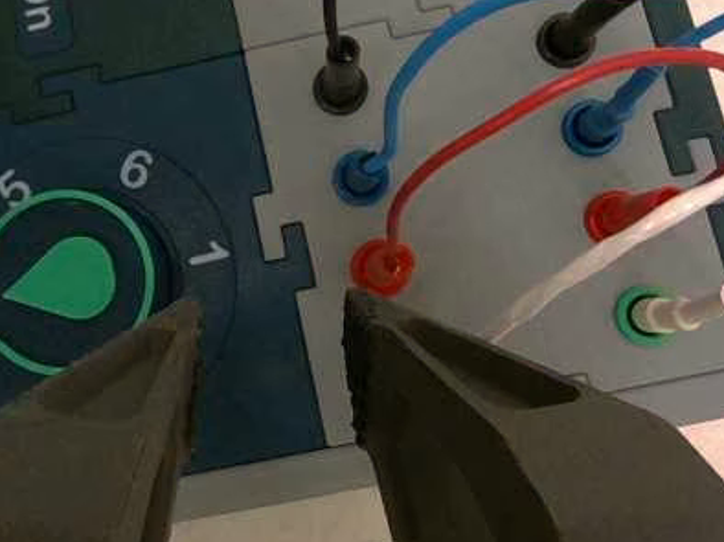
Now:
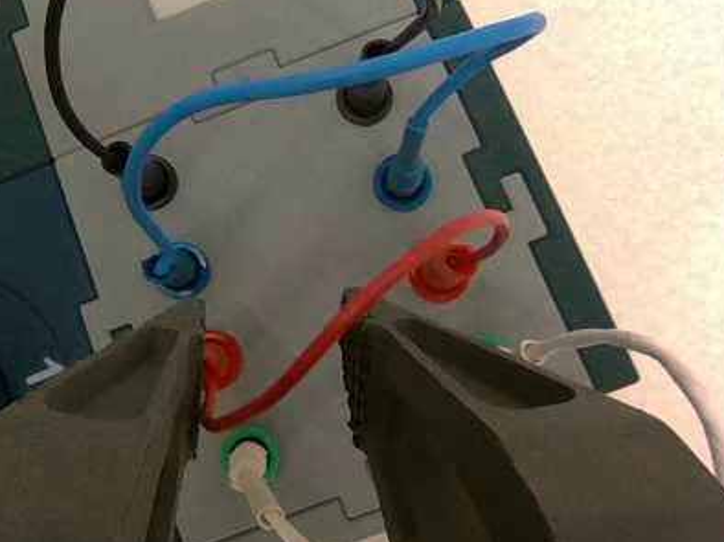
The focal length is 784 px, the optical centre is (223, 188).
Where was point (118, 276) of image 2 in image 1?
[295, 174]
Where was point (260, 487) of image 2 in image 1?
hidden
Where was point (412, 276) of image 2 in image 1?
[588, 219]
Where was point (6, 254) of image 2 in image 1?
[185, 135]
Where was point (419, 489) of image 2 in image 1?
on the gripper
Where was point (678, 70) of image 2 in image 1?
out of view
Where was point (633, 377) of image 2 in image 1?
out of view
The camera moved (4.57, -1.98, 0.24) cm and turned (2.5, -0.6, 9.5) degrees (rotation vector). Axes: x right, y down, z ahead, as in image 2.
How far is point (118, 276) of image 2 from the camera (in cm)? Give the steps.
Same point in image 1: (295, 174)
Lens distortion: small
With the camera's turn undone = (295, 174) rotated by (-2.5, 0.6, -9.5) degrees = (303, 196)
Shift in x = 303 − 118 = 185 px
Pixels from centre = 303 − 223 = 80 px
Depth = (focal length × move right − pixels from centre × move ahead) / shift = (784 × 4.57 − 80 × 0.24) / 185 = (3582.88 − 19.2) / 185 = 3563.68 / 185 = 19.3 cm
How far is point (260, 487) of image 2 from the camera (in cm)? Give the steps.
Same point in image 1: hidden, so can't triangulate
Depth ≈ 17.2 cm
